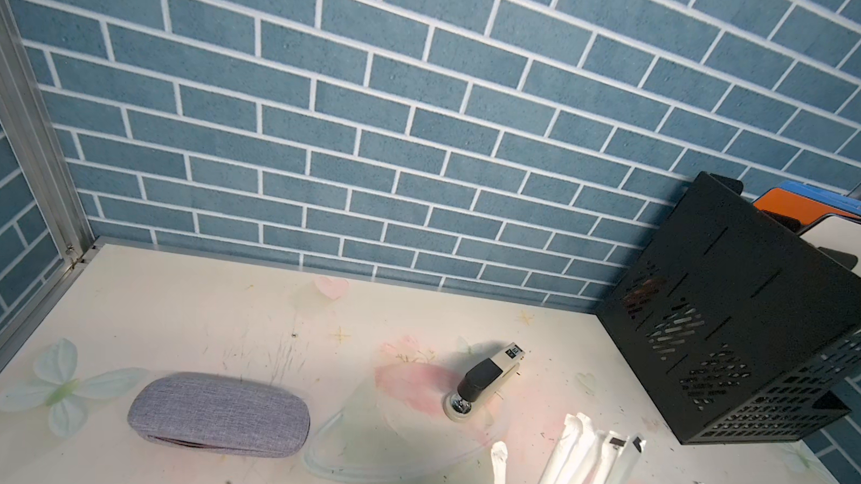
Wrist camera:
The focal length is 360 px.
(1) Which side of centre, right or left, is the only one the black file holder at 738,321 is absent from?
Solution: left
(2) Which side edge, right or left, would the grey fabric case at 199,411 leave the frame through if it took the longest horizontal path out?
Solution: right
